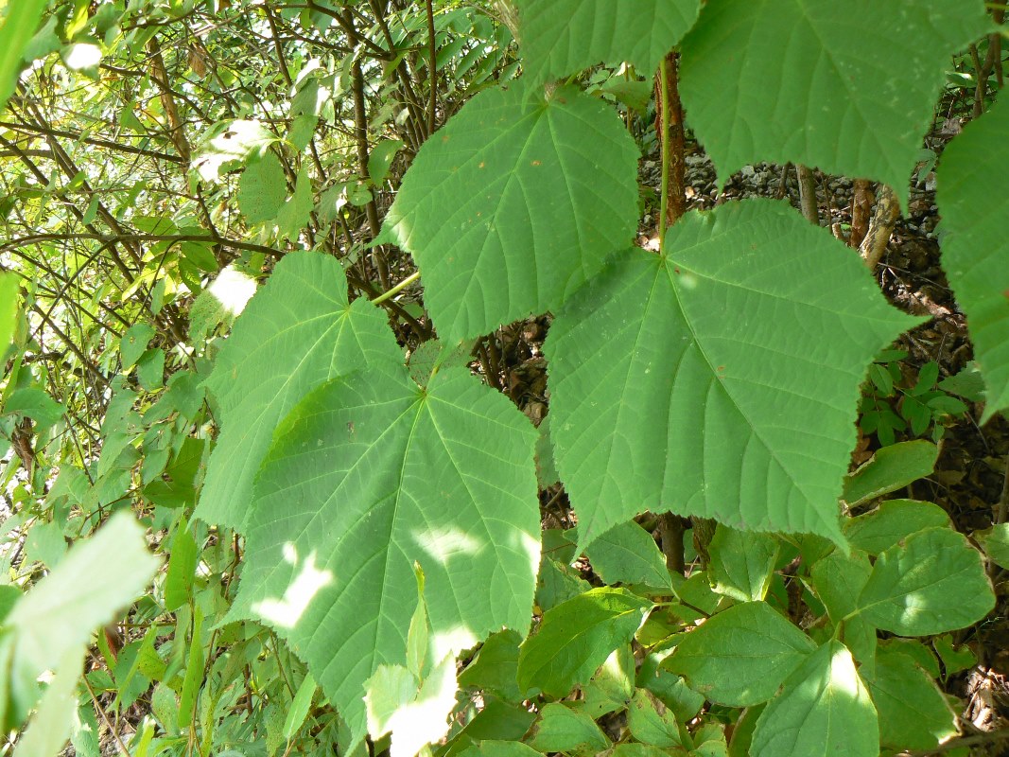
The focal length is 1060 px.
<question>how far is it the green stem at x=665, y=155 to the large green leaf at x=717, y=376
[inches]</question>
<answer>4.3 inches.</answer>
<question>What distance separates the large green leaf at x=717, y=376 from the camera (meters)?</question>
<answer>0.449 meters.</answer>
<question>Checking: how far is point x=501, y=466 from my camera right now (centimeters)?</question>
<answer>48.3 centimeters.</answer>
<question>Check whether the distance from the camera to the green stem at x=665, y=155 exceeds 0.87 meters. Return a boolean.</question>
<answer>False</answer>
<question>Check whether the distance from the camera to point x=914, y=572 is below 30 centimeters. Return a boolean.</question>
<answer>False</answer>
